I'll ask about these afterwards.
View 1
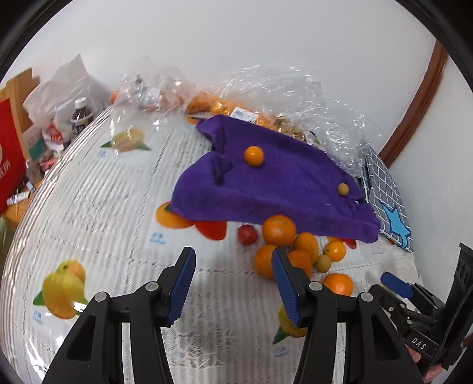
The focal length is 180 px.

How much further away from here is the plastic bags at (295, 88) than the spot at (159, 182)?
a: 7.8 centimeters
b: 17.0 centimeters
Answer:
b
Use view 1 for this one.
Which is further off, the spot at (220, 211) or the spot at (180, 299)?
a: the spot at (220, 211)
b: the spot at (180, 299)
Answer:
a
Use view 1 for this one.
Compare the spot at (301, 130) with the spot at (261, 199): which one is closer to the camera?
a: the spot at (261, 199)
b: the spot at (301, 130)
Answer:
a
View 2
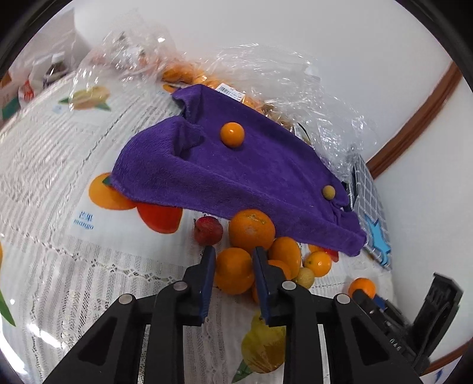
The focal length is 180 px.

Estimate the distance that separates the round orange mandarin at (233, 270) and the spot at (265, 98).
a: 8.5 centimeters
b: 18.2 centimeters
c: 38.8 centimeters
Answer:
c
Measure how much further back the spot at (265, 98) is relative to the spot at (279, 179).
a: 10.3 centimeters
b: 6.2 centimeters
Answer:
a
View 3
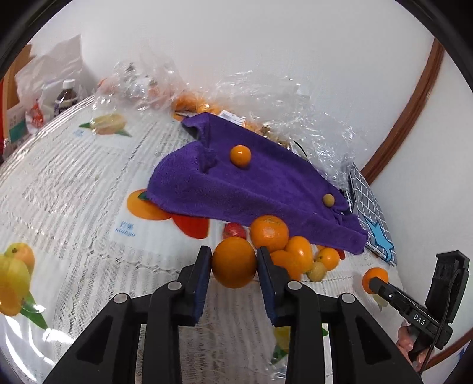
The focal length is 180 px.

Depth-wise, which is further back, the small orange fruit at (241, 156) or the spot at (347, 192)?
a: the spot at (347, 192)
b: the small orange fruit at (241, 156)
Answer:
a
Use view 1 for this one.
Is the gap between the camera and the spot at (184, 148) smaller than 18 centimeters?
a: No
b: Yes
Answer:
a
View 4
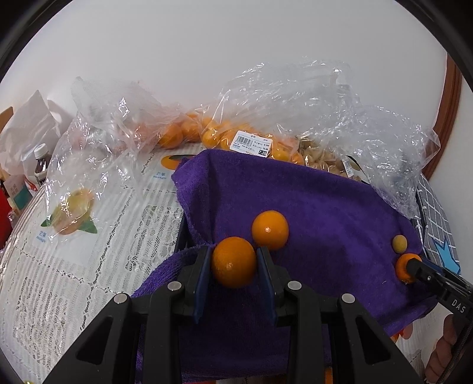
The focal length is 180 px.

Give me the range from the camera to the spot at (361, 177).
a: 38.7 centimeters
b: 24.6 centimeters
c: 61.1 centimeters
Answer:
b
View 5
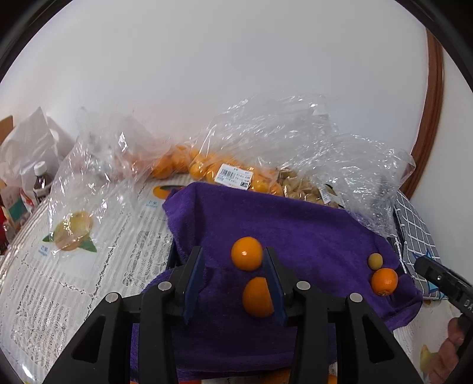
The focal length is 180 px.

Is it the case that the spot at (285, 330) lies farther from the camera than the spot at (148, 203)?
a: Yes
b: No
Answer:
b
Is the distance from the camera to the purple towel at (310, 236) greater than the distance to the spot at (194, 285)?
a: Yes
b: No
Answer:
a
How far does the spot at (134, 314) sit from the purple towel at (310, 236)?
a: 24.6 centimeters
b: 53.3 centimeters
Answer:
a
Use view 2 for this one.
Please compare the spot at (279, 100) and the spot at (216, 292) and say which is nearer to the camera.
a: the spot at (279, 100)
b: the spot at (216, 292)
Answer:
b
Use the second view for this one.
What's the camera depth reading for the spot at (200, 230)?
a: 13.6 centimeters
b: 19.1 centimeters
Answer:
a
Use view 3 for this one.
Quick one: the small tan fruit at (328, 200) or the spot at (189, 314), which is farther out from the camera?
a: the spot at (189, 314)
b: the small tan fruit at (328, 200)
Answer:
b
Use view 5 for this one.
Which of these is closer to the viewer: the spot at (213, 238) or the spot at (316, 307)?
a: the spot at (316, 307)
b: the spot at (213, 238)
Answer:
a
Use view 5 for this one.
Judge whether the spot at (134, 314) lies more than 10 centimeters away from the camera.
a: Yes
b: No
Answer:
b
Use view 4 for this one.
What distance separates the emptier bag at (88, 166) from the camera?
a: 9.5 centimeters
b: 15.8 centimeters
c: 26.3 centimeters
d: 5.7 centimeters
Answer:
b
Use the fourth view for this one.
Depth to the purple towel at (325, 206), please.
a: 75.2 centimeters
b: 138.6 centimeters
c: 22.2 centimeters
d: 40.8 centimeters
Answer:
c
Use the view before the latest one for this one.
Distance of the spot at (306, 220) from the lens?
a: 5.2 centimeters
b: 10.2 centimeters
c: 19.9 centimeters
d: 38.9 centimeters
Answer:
c
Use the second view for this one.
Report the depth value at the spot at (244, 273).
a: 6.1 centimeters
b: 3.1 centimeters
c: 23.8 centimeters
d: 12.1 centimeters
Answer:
d
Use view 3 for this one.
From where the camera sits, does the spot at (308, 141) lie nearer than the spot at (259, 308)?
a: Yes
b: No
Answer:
b
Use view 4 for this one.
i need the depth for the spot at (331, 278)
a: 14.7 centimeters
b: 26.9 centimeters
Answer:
a
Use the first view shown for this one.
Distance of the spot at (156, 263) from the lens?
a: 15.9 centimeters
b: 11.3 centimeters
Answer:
a
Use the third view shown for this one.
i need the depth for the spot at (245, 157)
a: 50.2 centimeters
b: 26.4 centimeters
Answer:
b
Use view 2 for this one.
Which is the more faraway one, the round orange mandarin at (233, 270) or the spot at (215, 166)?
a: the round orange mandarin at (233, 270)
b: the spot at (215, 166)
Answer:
b
